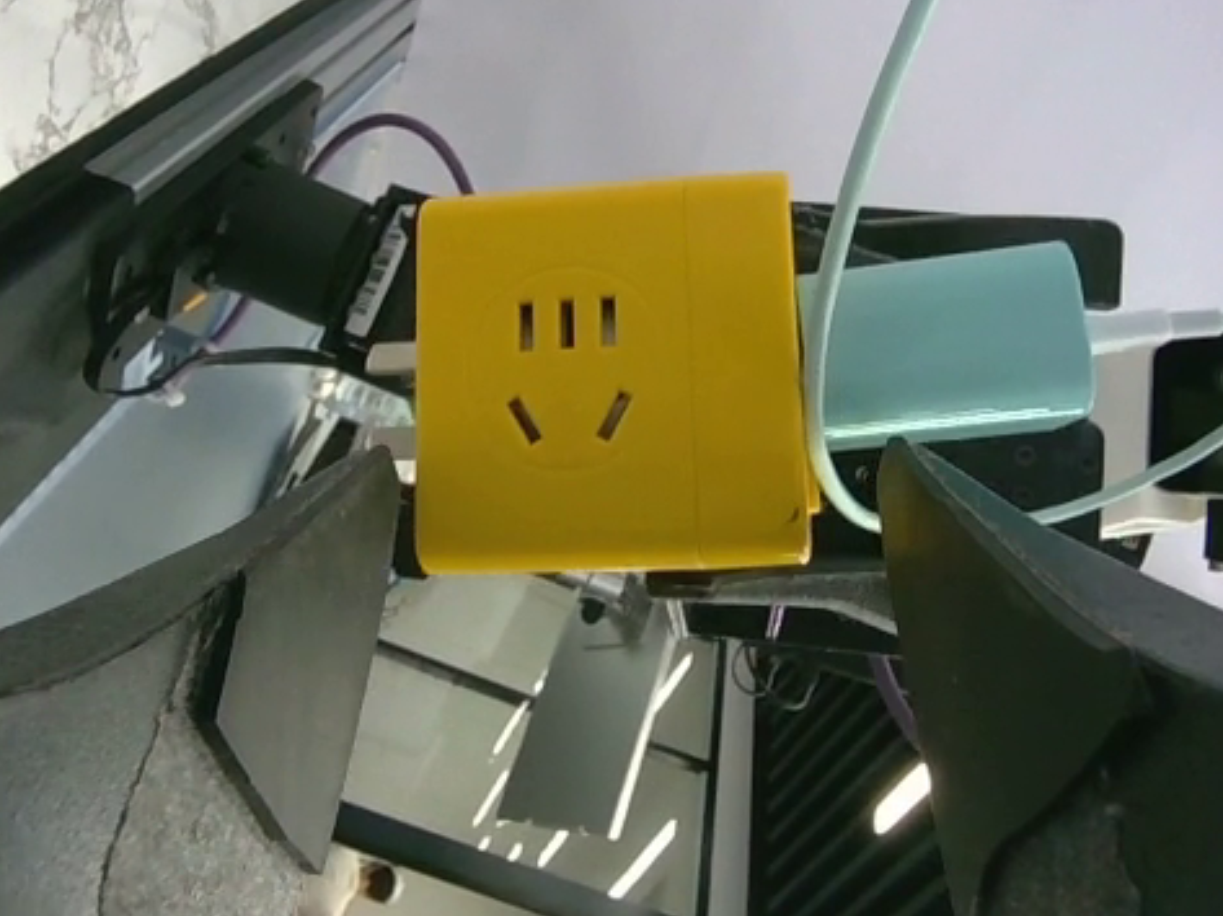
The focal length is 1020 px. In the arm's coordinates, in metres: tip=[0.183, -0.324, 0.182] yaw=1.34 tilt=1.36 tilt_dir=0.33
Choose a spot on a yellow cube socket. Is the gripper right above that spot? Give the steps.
Yellow cube socket: at (608, 337)
Going straight down, the gripper lands at: (530, 430)
Gap right in the picture ≈ 0.016 m
Gap up in the picture ≈ -0.007 m (as if seen from straight overhead; perspective puts the point's pixel above the landing spot)
Picture right, in the arm's axes = (cos(yaw), sin(yaw)) = (cos(1.34), sin(1.34)) = (0.229, 0.973)
Picture up, in the arm's axes = (-sin(yaw), cos(yaw)) = (-0.973, 0.229)
Move = gap right × picture right + gap up × picture up = 0.016 × (0.229, 0.973) + (-0.007) × (-0.973, 0.229) = (0.010, 0.014) m
Goal = tip + move = (0.183, -0.324) + (0.010, 0.014) = (0.193, -0.310) m
Length of the move = √(0.010² + 0.014²) = 0.017 m
Lined up (within 0.02 m)? 0.017 < 0.02, so yes
